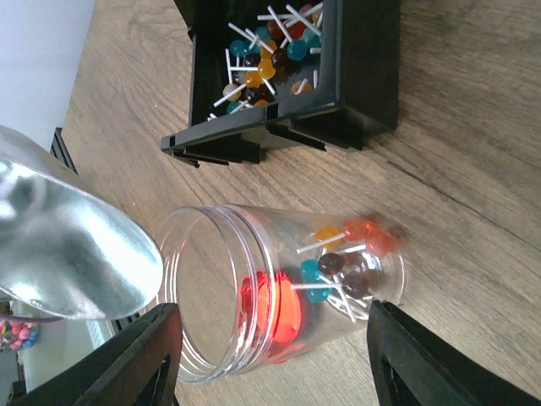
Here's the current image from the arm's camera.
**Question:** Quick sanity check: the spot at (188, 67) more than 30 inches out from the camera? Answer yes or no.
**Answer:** No.

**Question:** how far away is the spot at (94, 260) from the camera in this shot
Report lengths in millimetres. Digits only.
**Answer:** 125

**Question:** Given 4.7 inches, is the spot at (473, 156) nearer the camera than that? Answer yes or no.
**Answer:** No.

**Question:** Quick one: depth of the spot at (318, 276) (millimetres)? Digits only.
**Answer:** 141

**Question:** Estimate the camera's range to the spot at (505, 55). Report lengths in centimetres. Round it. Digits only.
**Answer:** 16

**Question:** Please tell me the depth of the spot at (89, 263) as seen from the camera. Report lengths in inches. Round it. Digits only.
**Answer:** 5

